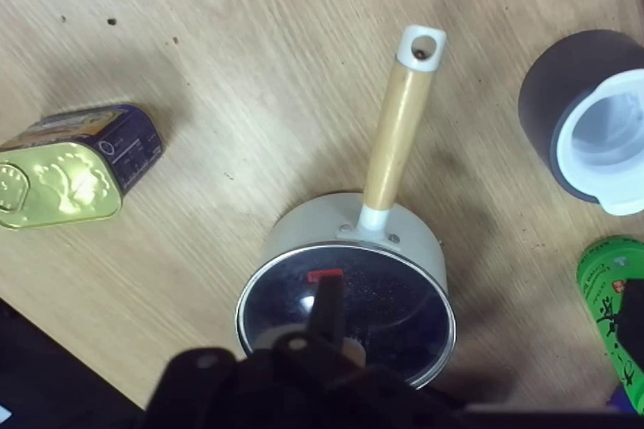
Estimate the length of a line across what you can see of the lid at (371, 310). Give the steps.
True size ≈ 15.8 cm
Opposite edges: (246, 286), (454, 327)
Size in the image = √((454 − 246)² + (327 − 286)²) = 212 px
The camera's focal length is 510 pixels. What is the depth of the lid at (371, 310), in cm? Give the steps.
Depth = focal length × true size / size in the image = 510 × 15.8 / 212 = 38.0 cm
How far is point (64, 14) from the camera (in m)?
0.361
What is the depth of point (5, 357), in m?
1.723
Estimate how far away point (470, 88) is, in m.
0.376
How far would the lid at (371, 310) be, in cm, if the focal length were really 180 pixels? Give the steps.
Depth = focal length × true size / size in the image = 180 × 15.8 / 212 = 13.4 cm
